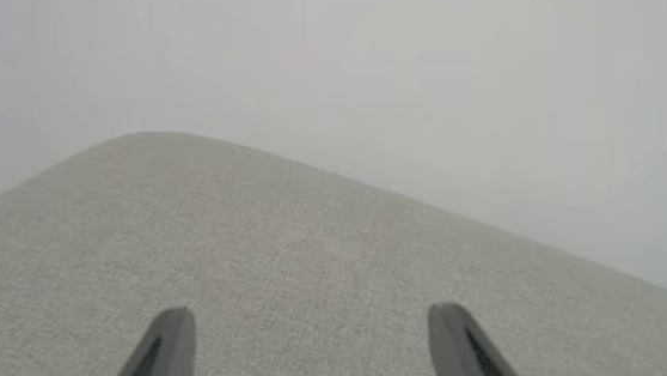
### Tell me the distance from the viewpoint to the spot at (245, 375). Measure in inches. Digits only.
10.8

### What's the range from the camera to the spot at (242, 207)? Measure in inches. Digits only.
16.4

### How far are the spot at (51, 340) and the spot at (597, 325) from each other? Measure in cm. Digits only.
30.3

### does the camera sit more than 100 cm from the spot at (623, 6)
No

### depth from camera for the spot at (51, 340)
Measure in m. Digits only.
0.273

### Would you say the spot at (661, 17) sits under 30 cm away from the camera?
No

